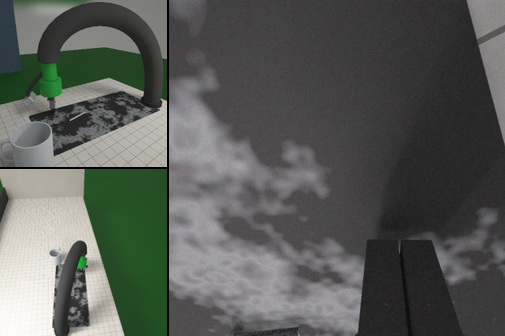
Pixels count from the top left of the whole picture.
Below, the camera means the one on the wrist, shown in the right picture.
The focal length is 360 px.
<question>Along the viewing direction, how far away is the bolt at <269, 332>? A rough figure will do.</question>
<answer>approximately 5 inches</answer>
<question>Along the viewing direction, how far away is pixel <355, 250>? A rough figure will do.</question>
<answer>approximately 4 inches</answer>
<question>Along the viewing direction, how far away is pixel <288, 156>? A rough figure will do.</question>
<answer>approximately 3 inches</answer>
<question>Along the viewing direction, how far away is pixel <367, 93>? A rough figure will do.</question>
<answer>approximately 3 inches</answer>
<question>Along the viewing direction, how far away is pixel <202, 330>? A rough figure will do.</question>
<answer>approximately 5 inches</answer>
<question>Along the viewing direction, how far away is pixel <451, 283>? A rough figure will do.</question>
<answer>approximately 4 inches</answer>
